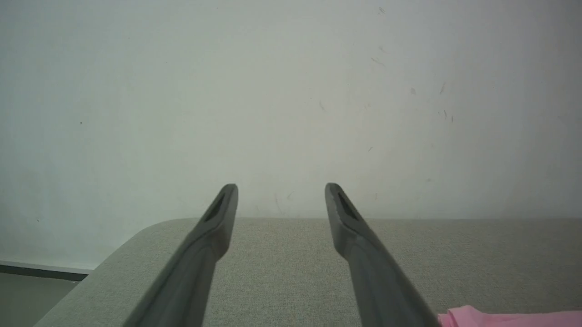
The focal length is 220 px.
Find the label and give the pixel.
no label in view

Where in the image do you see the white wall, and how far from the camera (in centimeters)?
column 273, row 91, 52.2 cm

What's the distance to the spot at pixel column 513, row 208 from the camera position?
55.6 cm

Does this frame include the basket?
no

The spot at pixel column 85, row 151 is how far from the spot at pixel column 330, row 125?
68.4 cm

